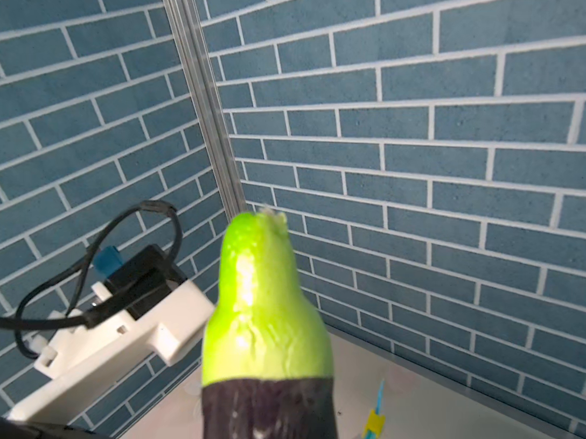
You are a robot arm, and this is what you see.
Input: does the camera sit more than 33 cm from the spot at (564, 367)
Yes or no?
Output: Yes
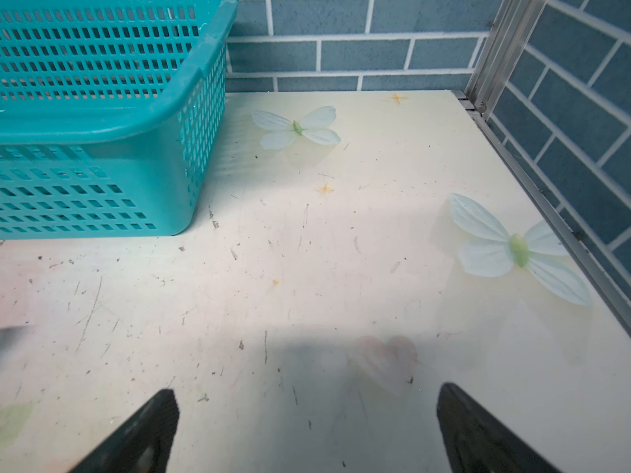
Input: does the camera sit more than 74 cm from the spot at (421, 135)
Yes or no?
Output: No
